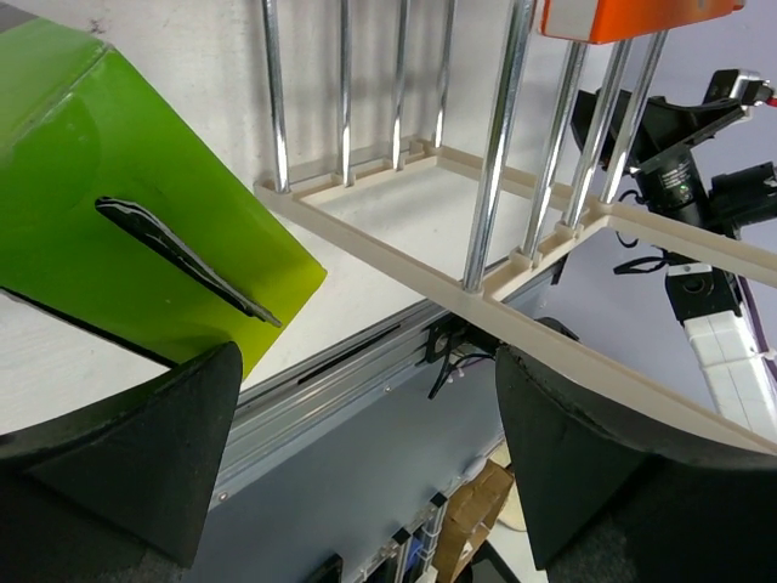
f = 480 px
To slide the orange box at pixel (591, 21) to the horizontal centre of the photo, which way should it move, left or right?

left

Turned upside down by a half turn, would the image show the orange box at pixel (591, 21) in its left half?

yes

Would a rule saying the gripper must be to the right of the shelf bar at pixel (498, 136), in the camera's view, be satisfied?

no

